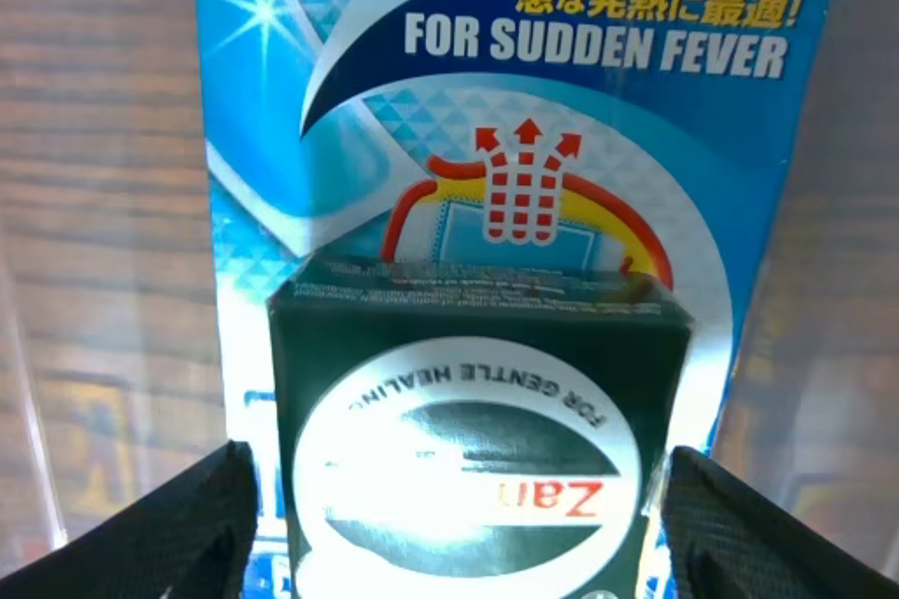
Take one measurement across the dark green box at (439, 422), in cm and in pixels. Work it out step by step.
Physical span ≈ 5.9 cm
Edge pixels: (279, 422), (670, 422)
Span in pixels = 670 − 279 = 391 px
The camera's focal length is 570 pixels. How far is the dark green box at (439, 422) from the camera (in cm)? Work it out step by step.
Distance = focal length × physical span ÷ span in pixels = 570 × 5.9 ÷ 391 = 8.6 cm
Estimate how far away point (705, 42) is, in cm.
9.2
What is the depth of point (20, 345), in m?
0.153
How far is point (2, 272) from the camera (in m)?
0.146
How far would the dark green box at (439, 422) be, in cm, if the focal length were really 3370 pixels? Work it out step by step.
Distance = focal length × physical span ÷ span in pixels = 3370 × 5.9 ÷ 391 = 50.9 cm
